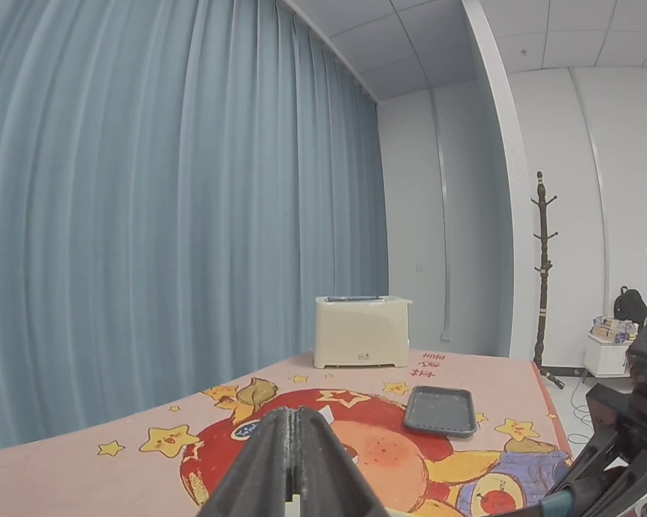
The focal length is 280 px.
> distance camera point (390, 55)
Looks like 2.27 metres.
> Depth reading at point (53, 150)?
About 0.57 metres.
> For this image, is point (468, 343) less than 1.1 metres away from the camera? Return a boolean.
false
